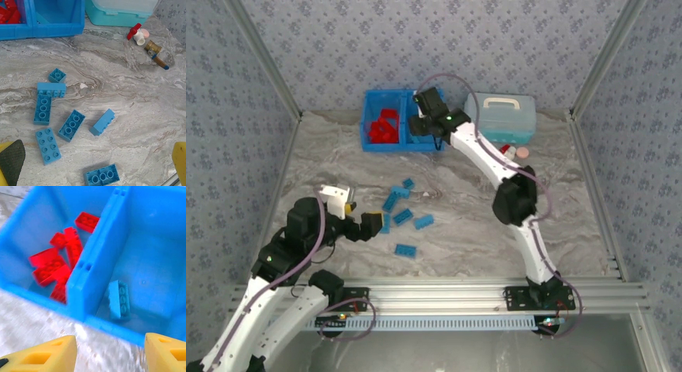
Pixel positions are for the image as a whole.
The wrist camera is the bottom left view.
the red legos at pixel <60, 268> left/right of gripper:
left
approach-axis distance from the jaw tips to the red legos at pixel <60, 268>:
20.9cm
